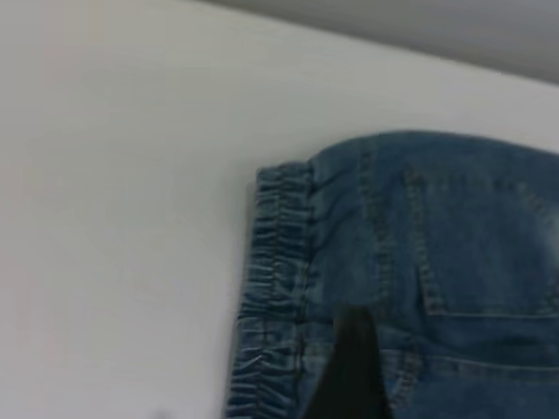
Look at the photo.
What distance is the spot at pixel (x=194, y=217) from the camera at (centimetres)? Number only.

41.6

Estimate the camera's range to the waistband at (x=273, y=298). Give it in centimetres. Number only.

38.3

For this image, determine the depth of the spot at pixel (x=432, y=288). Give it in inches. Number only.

16.5

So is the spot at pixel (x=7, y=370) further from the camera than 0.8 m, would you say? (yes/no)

no

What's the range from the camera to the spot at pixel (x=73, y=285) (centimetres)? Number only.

37.6

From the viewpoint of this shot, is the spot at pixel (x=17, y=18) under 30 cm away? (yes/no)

no

